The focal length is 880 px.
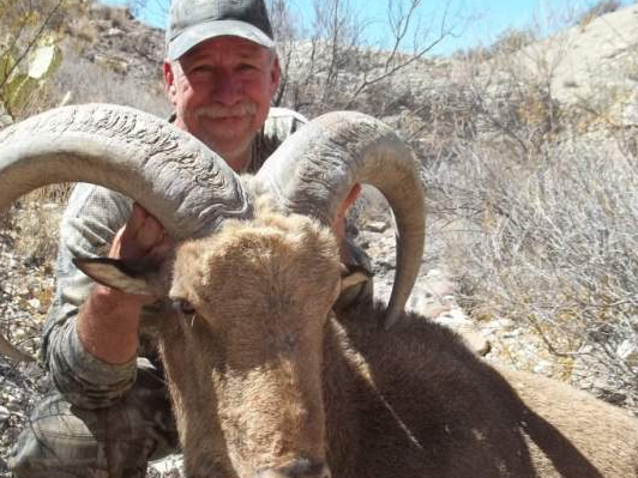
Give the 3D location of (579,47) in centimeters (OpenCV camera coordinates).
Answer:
(588, -433, 2003)

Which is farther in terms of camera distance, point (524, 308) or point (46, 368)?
point (524, 308)

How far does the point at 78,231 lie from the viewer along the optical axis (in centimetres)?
404

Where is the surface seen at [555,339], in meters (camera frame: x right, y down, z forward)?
(1.77, 0.76, 6.62)

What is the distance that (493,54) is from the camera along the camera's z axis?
1928 cm

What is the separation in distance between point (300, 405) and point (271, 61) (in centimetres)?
257

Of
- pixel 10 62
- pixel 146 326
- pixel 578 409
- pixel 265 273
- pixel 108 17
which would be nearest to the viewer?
pixel 265 273

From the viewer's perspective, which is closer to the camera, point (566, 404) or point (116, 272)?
point (116, 272)

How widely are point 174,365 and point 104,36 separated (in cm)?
2271

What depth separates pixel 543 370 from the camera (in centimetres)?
632

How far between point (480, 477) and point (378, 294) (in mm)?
3307

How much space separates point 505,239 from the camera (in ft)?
27.6

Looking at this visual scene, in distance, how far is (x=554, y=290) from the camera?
6.74m

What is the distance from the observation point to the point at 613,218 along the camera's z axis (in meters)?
6.98

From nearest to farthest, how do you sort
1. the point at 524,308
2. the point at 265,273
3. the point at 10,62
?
1. the point at 265,273
2. the point at 524,308
3. the point at 10,62

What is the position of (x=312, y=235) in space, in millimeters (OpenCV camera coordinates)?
(-22, -12, 2893)

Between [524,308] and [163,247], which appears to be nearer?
[163,247]

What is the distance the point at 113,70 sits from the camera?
20297 mm

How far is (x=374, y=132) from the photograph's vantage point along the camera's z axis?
11.0ft

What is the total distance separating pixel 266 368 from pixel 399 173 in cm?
122

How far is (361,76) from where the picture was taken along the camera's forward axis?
51.1ft

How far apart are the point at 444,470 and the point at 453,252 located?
560 cm

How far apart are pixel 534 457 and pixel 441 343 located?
65 centimetres
